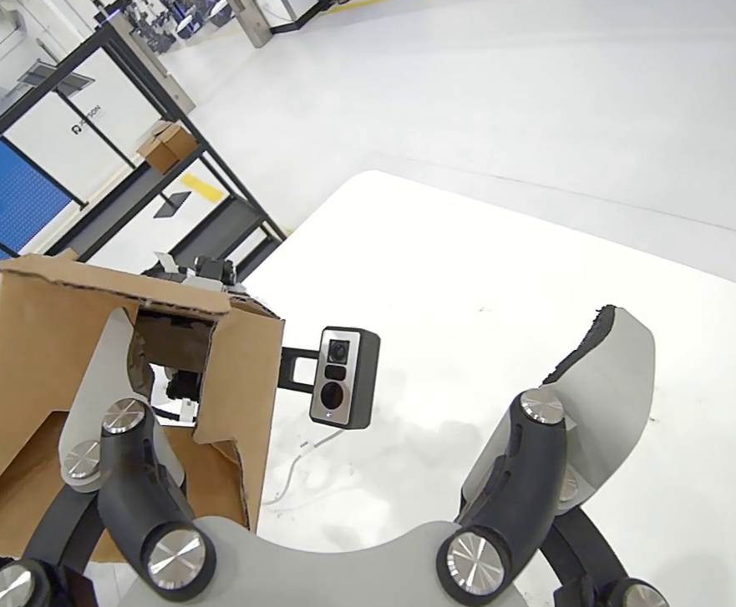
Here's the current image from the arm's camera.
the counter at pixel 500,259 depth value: 0.473 meters
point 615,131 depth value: 1.346 meters
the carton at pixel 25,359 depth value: 0.107 meters
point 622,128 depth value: 1.338 meters
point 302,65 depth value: 3.153 meters
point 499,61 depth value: 1.903 meters
